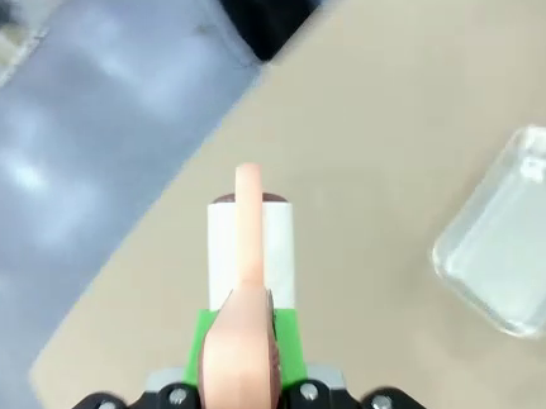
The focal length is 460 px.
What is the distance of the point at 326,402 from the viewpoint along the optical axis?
10.3 centimetres

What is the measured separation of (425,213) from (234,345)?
1.337 feet

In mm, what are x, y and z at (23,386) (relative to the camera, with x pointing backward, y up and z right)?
(-1741, -821, -1111)

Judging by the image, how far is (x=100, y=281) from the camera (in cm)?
63.2

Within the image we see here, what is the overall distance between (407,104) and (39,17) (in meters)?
2.935

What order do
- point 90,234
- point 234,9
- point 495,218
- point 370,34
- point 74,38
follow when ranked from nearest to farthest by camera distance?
point 495,218, point 370,34, point 234,9, point 90,234, point 74,38

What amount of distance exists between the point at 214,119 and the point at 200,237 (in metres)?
1.237

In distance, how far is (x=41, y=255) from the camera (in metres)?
1.923

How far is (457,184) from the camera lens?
474 mm

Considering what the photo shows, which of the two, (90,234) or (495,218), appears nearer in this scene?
(495,218)

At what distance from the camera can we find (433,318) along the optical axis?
440 millimetres

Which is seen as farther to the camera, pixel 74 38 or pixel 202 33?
pixel 74 38

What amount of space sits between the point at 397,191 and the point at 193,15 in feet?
5.955

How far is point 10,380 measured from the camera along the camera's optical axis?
178.3cm

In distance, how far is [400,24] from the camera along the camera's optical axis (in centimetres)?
56.9

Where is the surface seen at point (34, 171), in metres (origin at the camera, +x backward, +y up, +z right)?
(-2.133, 0.174, -1.212)

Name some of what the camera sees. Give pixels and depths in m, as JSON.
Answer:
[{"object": "table", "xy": [445, 108], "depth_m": 0.507}, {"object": "roller", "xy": [248, 247], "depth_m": 0.165}]

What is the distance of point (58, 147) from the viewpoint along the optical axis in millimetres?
2108
